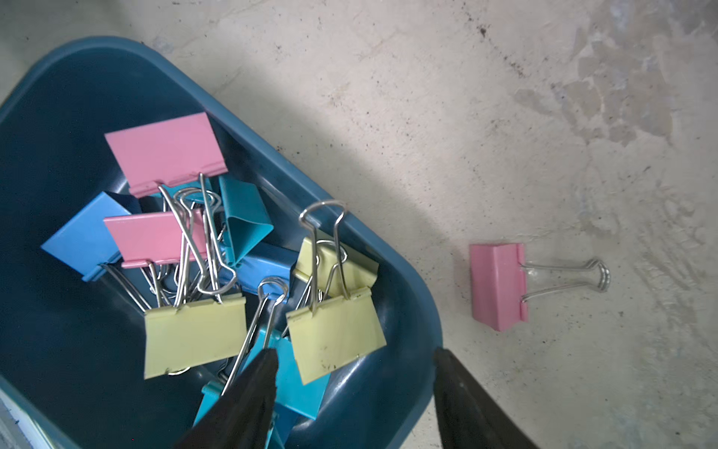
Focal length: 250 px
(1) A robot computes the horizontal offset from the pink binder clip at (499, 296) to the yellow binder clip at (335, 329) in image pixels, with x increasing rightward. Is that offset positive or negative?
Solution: negative
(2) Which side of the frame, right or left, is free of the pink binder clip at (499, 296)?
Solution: left
